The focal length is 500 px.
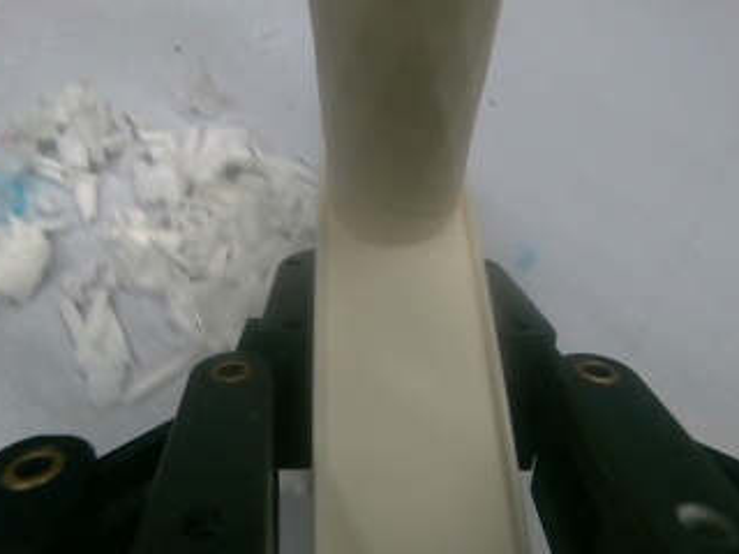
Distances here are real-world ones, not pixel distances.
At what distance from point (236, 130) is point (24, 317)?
0.105 metres

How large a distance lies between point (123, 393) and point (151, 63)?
153 millimetres

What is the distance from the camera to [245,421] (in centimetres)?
6.2

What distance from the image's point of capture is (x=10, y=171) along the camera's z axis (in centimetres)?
18.4

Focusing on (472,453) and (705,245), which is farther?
(705,245)

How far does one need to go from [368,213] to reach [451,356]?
3.1 centimetres

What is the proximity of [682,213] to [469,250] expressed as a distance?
0.160 meters

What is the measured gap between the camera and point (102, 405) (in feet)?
0.474

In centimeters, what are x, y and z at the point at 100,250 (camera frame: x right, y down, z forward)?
(-9.3, -0.9, 16.9)

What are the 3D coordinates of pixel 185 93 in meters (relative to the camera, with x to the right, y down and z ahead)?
(-0.080, -0.080, 0.213)

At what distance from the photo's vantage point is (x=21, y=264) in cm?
16.3

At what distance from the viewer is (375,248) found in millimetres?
92

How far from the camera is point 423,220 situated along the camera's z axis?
0.095 metres

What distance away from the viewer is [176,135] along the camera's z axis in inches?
7.84

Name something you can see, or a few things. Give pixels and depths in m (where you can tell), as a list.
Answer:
- scraps (132, 278): 0.165 m
- round handle (398, 105)

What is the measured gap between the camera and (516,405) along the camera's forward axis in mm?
79

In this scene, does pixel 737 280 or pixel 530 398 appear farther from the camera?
pixel 737 280

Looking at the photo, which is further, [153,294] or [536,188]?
[536,188]
